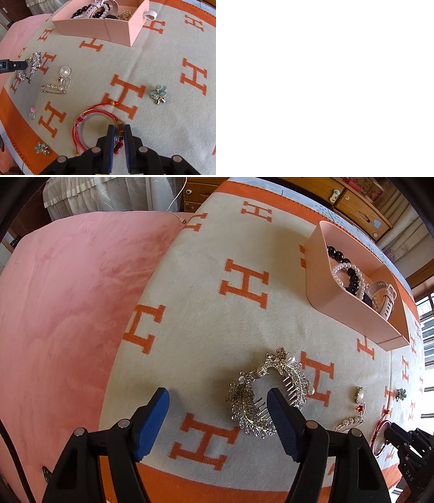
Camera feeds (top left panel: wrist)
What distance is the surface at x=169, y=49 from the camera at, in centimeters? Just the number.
14.9

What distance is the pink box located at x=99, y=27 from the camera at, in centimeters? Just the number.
15.5

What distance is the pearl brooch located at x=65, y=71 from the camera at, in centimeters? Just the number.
17.2

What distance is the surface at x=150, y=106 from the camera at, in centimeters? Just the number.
12.6

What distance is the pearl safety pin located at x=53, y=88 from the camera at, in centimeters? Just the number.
17.0

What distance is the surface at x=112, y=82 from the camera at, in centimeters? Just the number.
14.9

